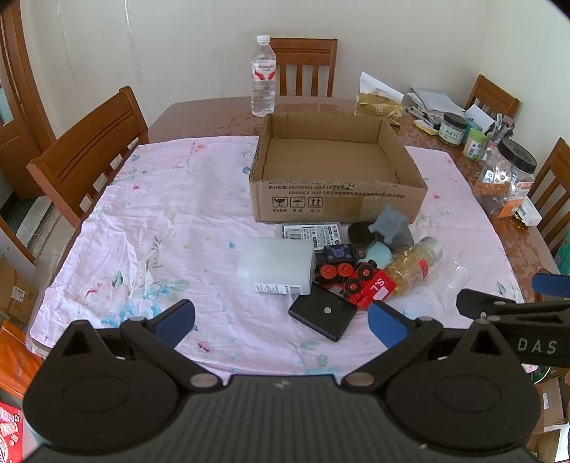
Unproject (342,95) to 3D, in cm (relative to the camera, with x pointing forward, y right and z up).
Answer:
(131.9, 34.2, 81.4)

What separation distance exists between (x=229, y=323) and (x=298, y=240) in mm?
126

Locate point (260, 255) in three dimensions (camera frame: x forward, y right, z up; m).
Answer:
(0.299, -0.024, -0.018)

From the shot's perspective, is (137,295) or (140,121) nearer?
(137,295)

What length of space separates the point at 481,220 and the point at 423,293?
237mm

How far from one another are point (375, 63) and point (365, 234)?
131.9 cm

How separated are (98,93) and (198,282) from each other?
1695mm

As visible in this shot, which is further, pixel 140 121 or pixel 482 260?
pixel 140 121

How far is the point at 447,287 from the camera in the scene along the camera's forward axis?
31.5 cm

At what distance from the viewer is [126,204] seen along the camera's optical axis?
42.1 centimetres

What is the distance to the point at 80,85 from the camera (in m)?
1.122

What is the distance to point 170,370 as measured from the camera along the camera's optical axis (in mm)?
62

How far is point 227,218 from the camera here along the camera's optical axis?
0.397 m

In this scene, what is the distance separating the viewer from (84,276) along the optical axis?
0.321m

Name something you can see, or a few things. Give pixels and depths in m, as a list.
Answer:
- white plastic container (276, 267): 0.287 m
- table (214, 118): 0.649 m
- open cardboard box (335, 192): 0.342 m
- pink floral cloth (150, 221): 0.393 m
- grey rubbery toy (390, 226): 0.315 m
- red toy train (360, 283): 0.286 m

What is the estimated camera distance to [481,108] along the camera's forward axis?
3.536 ft

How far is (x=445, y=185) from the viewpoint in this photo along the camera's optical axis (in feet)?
1.523

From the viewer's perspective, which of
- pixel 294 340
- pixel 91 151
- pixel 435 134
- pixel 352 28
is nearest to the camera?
pixel 294 340
